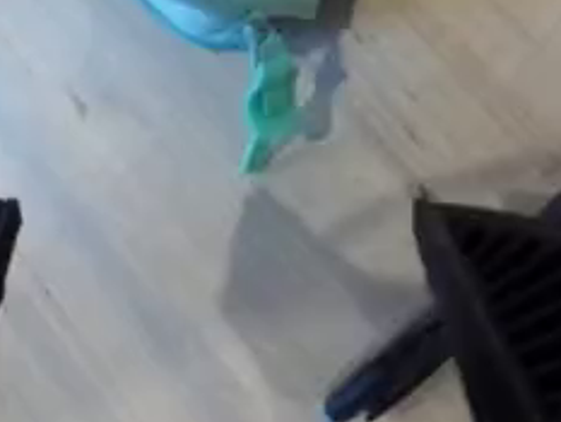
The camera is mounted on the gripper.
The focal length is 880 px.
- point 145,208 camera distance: 13 inches
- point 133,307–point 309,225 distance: 3 inches
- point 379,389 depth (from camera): 12 inches
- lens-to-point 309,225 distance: 12 inches
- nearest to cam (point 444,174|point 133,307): Point 444,174
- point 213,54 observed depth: 12 inches
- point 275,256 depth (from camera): 12 inches
